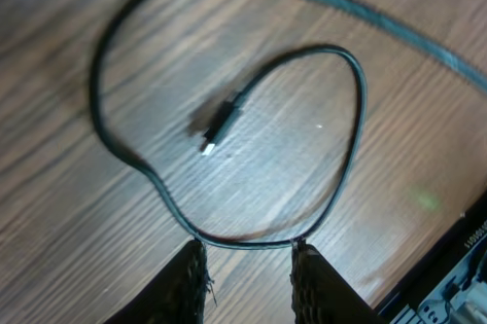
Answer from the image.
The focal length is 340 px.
Seen from the gripper's frame, the fingertips reach the small plug @ (227, 114) by moving one inch to the left, zero inches up and four inches forward.
